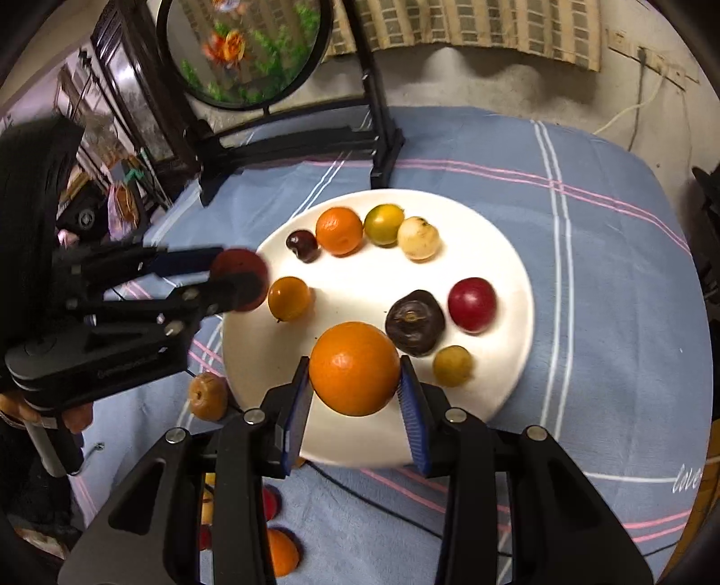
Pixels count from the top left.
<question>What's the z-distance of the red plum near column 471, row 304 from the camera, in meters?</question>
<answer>Around 0.177m.</answer>
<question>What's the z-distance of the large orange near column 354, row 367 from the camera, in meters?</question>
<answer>Around 0.095m.</answer>
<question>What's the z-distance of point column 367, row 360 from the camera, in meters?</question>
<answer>Around 0.097m.</answer>
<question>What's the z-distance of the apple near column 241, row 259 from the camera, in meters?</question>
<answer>Around 0.157m.</answer>
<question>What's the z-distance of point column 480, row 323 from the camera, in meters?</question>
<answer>Around 0.178m.</answer>
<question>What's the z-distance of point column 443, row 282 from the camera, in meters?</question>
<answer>Around 0.229m.</answer>
